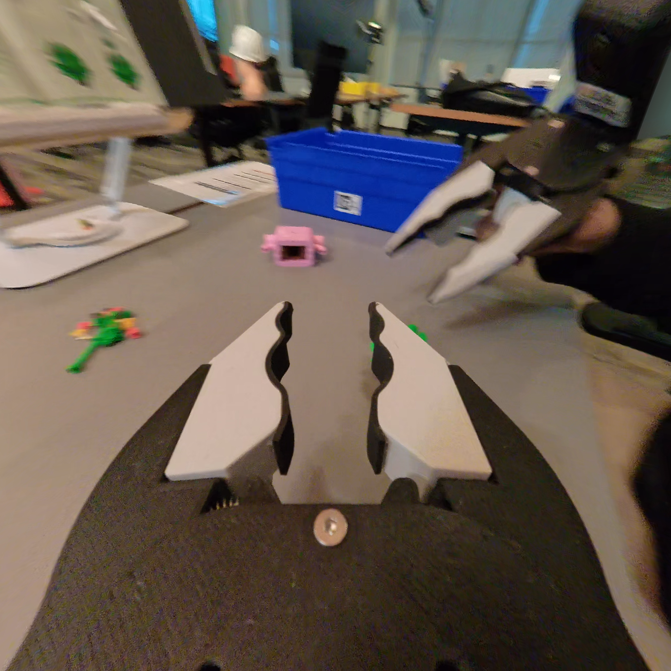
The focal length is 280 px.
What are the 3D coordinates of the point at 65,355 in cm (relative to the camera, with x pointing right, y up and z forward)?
(-22.1, -1.6, 23.0)

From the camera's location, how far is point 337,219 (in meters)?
0.484

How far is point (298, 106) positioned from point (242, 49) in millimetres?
551

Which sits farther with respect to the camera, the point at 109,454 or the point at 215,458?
the point at 109,454

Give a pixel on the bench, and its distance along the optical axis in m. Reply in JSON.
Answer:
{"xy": [187, 318], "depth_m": 0.273}

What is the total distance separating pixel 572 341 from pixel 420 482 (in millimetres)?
311

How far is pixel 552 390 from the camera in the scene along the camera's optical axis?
0.236 meters

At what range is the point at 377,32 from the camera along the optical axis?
2.867 metres

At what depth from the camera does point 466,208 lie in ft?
0.779

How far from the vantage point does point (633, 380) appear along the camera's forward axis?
25.8cm

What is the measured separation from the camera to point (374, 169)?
0.402m

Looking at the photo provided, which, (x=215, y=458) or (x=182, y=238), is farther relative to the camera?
(x=182, y=238)

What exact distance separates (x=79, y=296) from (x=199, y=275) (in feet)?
0.377

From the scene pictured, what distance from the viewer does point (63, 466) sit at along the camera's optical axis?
0.168 meters

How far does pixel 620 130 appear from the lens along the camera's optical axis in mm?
187

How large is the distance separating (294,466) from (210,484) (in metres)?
0.127

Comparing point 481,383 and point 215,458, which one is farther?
point 481,383

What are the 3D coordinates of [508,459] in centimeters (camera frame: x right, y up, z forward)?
(4.0, -2.9, 6.6)
